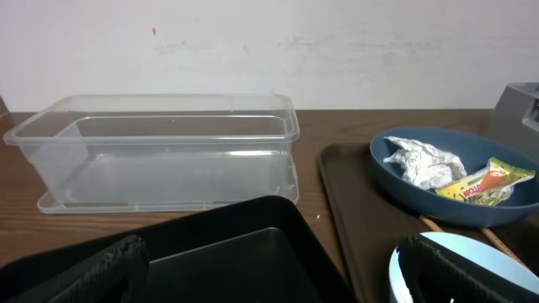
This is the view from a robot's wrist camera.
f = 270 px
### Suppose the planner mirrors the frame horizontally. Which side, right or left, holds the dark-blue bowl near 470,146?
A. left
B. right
A

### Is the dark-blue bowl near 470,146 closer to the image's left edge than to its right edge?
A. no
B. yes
A

